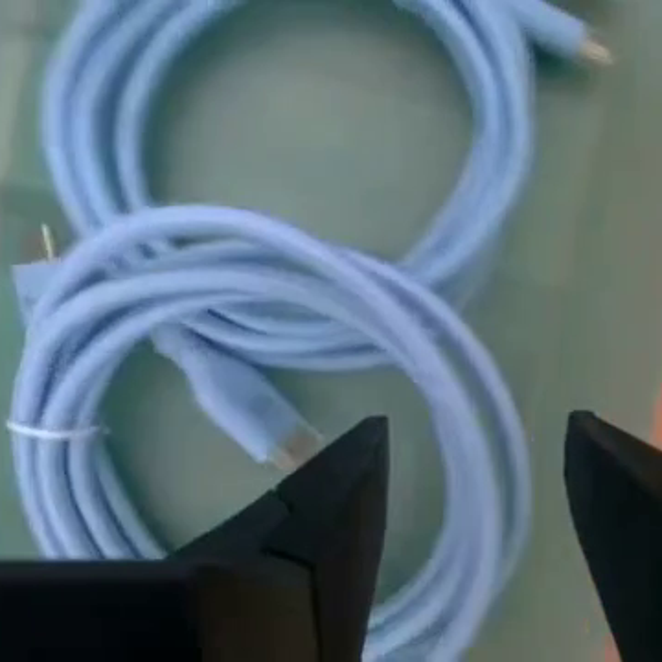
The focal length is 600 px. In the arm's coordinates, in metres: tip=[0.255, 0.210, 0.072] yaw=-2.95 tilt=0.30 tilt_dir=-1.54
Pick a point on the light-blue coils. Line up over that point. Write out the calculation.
Light-blue coils: pixel (267, 315)
Going straight down, the gripper lands at: (446, 392)
Error right in the image ≈ -0.051 m
Error up in the image ≈ 0.020 m
Image right, in the arm's axes = (cos(yaw), sin(yaw)) = (cos(-2.95), sin(-2.95)) = (-0.982, -0.190)
Image up, in the arm's axes = (-sin(yaw), cos(yaw)) = (0.190, -0.982)
Move = error right · image right + error up · image up = -0.051 · (-0.982, -0.190) + 0.020 · (0.190, -0.982) = (0.054, -0.010) m
New position = tip + move = (0.255, 0.210) + (0.054, -0.010) = (0.309, 0.200) m
Distance to move = √(0.054² + (-0.010)²) = 0.055 m
Lined up before moving (within 0.02 m)? 0.055 ≥ 0.02, so no
